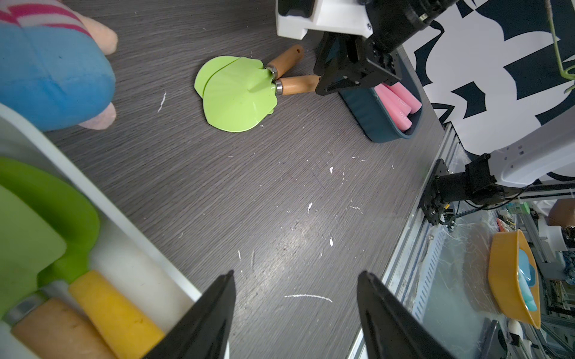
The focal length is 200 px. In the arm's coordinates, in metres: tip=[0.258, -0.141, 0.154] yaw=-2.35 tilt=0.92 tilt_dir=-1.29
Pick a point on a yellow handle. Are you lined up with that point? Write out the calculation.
Yellow handle: at (130, 333)
Where the gripper would land if lowered vertically: (221, 260)
Offset right in the picture ≈ -0.065 m
Offset up in the picture ≈ -0.036 m
Picture right, in the arm's axes = (cos(yaw), sin(yaw)) = (cos(-2.35), sin(-2.35)) = (-0.703, -0.711)
Picture up, in the arm's axes = (-sin(yaw), cos(yaw)) = (0.711, -0.703)
Move = offset right * picture right + offset up * picture up = -0.065 * (-0.703, -0.711) + (-0.036) * (0.711, -0.703) = (0.020, 0.072) m
Target = tip + move = (0.258, -0.141) + (0.020, 0.072) = (0.278, -0.069) m
Length of the move = sqrt(0.020^2 + 0.072^2) = 0.075 m
Lined up (within 0.02 m)? 0.075 >= 0.02, so no
